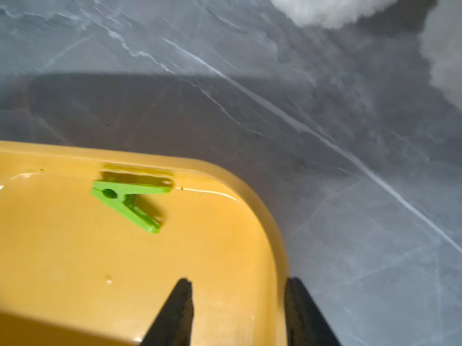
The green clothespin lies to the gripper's left.
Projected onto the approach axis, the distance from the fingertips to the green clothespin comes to 0.087 metres.
